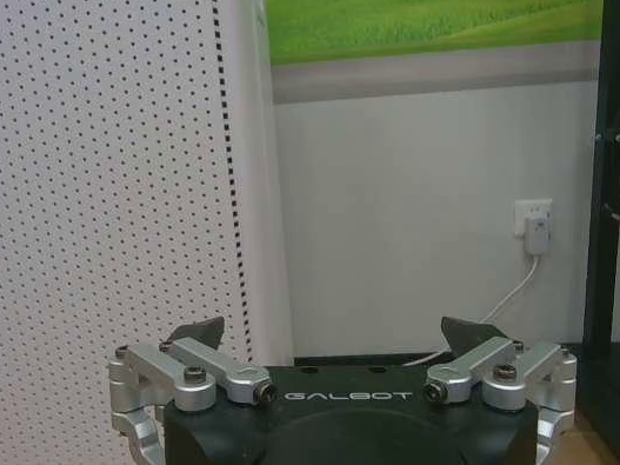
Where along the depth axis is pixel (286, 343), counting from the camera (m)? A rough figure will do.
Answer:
~0.86 metres
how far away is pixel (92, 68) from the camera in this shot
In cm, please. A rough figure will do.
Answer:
~57 centimetres
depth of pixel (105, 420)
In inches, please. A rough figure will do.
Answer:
~27 inches
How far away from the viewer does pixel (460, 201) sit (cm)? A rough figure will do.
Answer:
~107 centimetres
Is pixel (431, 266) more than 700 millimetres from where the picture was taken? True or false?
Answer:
true
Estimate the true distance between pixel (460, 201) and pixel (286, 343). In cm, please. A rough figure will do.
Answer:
~52 centimetres
